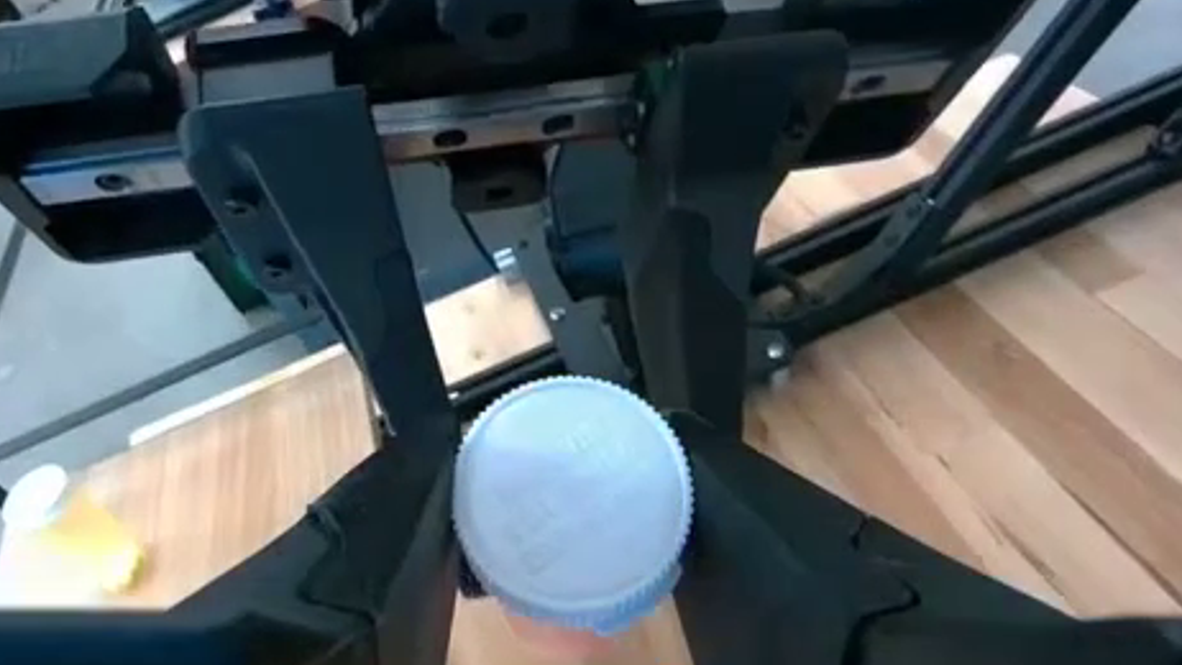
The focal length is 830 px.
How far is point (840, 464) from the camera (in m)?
0.447
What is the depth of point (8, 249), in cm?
301.5
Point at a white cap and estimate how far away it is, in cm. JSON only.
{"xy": [569, 502], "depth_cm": 9.0}
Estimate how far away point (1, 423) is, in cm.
226.0
